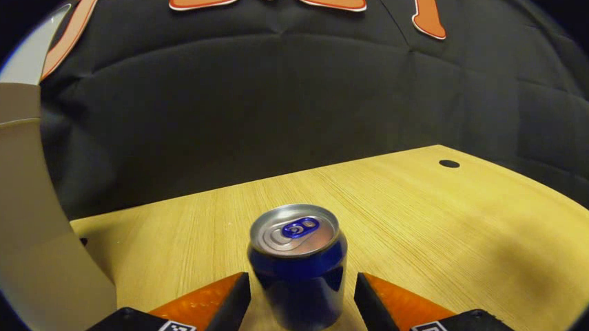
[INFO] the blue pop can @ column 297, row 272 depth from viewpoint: 10.5 cm
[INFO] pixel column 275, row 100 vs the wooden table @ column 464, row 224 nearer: the wooden table @ column 464, row 224
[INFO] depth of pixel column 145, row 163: 35.7 cm
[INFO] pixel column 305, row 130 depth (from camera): 44.6 cm
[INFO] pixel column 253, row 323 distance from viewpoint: 15.0 cm
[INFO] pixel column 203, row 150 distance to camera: 39.3 cm
